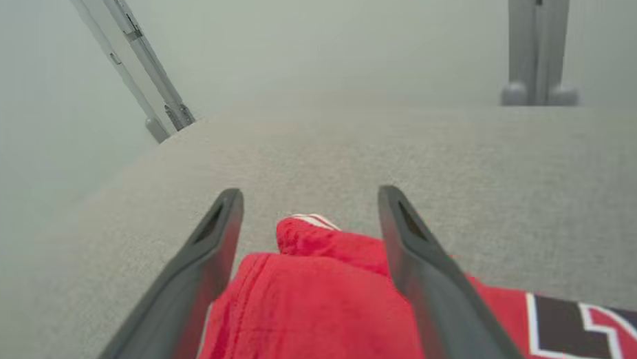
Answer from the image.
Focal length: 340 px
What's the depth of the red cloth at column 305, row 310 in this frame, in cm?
16.8 centimeters
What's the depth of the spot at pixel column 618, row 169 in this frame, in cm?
23.2 centimeters
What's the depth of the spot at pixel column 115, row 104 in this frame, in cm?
99.7 centimeters
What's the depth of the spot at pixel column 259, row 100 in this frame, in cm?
94.7 centimeters
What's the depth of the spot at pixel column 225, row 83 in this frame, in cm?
98.2 centimeters
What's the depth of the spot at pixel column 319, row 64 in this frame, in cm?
77.7 centimeters
